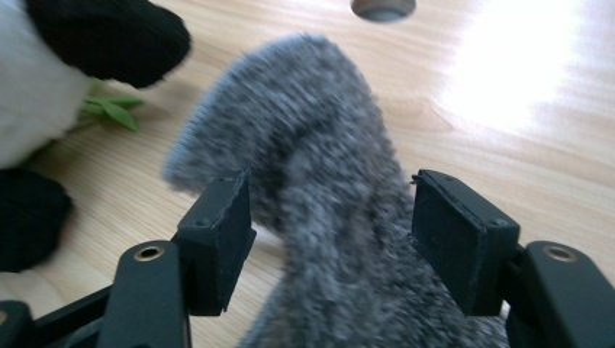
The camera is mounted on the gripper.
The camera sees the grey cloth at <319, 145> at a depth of 3.7 inches.
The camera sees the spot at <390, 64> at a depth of 8.3 inches.
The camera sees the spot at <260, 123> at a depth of 3.8 inches.
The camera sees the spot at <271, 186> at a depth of 4.1 inches.
